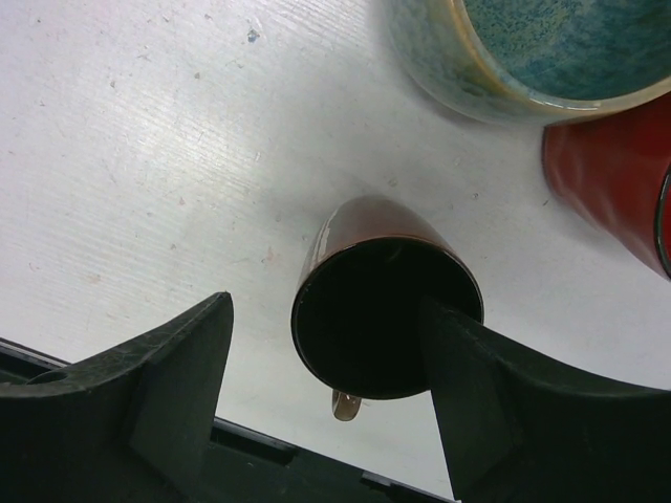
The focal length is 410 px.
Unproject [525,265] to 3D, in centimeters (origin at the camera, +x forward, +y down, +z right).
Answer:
(22.8, 0.9, 10.7)

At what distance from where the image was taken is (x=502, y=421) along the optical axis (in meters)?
0.08

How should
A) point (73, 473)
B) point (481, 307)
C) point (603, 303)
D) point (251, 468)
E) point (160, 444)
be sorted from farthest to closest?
point (251, 468)
point (603, 303)
point (481, 307)
point (160, 444)
point (73, 473)

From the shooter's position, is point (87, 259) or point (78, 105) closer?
point (78, 105)

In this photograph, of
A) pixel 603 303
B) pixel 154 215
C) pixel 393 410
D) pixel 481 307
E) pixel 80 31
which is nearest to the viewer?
pixel 481 307

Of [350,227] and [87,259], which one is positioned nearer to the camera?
[350,227]

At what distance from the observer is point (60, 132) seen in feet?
0.65

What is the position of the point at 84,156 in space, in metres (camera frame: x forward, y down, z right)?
(0.202, -0.046, -0.123)

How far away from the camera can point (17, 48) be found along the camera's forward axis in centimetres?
18.1

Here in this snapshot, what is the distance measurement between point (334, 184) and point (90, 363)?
0.479ft

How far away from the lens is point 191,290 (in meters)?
0.23

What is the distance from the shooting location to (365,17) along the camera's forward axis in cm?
17.7

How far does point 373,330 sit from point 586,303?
0.473ft

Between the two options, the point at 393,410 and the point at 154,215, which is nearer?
the point at 154,215

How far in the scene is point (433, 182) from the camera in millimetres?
208

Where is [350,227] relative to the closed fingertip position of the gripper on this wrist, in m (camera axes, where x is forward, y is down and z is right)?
(0.001, -0.027, 0.009)

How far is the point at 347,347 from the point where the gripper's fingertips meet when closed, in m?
0.03

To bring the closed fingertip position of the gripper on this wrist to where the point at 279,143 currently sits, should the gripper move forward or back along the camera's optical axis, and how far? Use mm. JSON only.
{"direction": "forward", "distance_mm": 50}

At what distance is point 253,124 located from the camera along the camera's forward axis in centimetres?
19.6

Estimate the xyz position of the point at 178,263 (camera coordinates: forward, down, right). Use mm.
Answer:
(227, 7, -85)

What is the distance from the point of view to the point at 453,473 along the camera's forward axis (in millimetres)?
108

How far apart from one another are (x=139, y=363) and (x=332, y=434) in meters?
0.23

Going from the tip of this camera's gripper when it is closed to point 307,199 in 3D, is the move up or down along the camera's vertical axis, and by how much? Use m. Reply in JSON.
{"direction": "up", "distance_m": 0.045}

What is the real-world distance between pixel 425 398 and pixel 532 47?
0.21 metres

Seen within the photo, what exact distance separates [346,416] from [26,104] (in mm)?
204

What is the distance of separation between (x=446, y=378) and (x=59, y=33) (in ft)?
0.69

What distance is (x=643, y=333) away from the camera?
249mm
